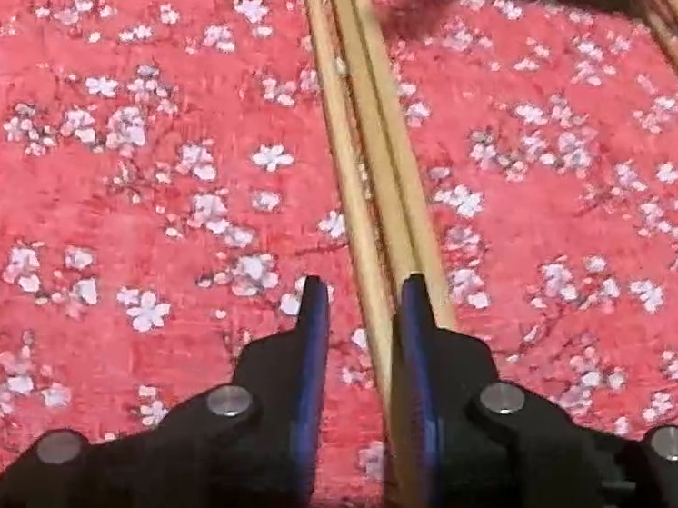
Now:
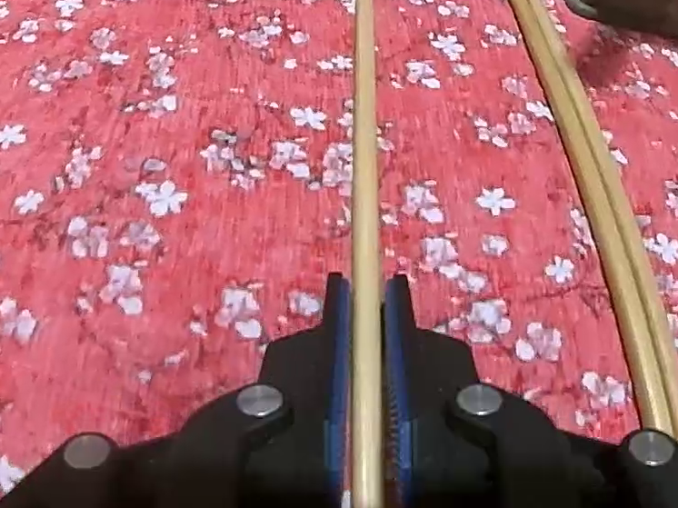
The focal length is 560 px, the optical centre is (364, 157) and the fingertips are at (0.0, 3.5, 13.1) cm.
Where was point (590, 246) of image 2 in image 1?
[370, 200]
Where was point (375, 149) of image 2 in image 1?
[160, 111]
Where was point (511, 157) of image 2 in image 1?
[296, 114]
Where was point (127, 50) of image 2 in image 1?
out of view
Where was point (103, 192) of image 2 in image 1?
out of view
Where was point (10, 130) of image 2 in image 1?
out of view
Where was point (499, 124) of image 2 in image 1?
[289, 82]
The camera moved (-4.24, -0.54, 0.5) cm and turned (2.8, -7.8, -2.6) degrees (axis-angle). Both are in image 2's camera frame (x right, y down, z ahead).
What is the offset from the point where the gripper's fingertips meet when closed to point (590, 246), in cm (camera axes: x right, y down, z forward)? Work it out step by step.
In image 1: (370, 200)
Lens distortion: too large to triangulate
Depth by eye ~ 15.3 cm
Right of the camera ~ 6.6 cm
Down from the camera ~ 2.6 cm
From the fingertips = (right, down, depth) - fingertips = (6.6, 2.6, 15.3) - (0.0, 3.5, 13.1) = (6.6, -0.9, 2.2) cm
Between the fingers? no
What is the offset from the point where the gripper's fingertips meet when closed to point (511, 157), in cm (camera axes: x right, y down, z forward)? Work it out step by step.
In image 1: (296, 114)
Lens distortion: small
With the camera's turn undone = (296, 114) rotated by (-2.8, 7.8, 2.6) degrees = (374, 140)
Parallax in x = 374 - 511 = -137 px
Pixels from centre = 374 - 364 = 10 px
Depth = (focal length * move right - pixels from centre * move ahead) / parallax = (560 * (-4.24) - 10 * 0.5) / (-137) = (-2374.4 - 5) / (-137) = -2379.4 / (-137) = 17.4 cm
Right of the camera = (x - centre x) * depth / focal length = (511 - 364) * 17.4 / 560 = 4.6 cm
Down from the camera = (y - centre y) * depth / focal length = (157 - 157) * 17.4 / 560 = 0.0 cm
From the fingertips = (right, down, depth) - fingertips = (4.6, 0.0, 17.4) - (0.0, 3.5, 13.1) = (4.6, -3.5, 4.3) cm
Between the fingers? no
